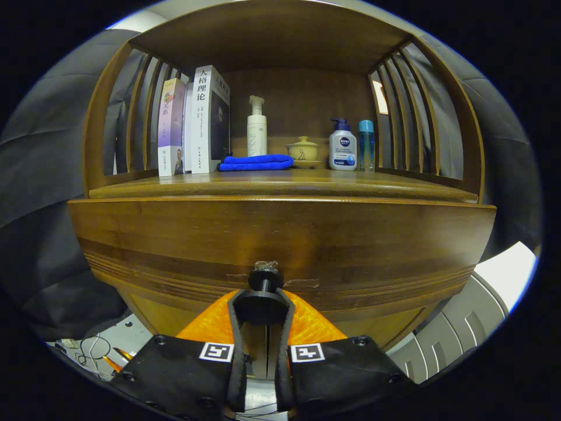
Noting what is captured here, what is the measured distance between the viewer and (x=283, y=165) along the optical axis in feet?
1.114

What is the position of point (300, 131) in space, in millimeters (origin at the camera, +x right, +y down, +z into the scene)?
(54, -238, 463)

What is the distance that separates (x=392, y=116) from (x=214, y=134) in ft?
1.314

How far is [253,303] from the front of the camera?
110 millimetres

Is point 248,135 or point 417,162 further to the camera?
point 248,135

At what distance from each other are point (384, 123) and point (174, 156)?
1.652 ft

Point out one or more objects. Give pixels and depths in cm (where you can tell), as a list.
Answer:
- folded blue cloth (256, 162): 33.5 cm
- black round knob (265, 279)
- white pump bottle (256, 126): 36.6 cm
- countertop (284, 181)
- small lidded pot (302, 151): 38.7 cm
- slim blue bottle (366, 145): 38.5 cm

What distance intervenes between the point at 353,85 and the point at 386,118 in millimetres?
157

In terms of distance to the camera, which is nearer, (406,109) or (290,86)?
(406,109)

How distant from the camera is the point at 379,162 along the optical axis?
0.455m

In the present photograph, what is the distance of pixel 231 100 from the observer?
44.1cm

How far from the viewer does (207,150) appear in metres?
0.297

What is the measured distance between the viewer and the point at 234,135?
0.462m

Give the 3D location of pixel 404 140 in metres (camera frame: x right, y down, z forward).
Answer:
(0.264, -0.171, 0.316)

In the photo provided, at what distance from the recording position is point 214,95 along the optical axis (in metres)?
0.296

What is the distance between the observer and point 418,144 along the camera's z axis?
0.900 feet

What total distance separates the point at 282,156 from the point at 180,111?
9.06 inches

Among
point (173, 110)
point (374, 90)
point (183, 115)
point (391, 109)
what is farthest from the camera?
point (374, 90)
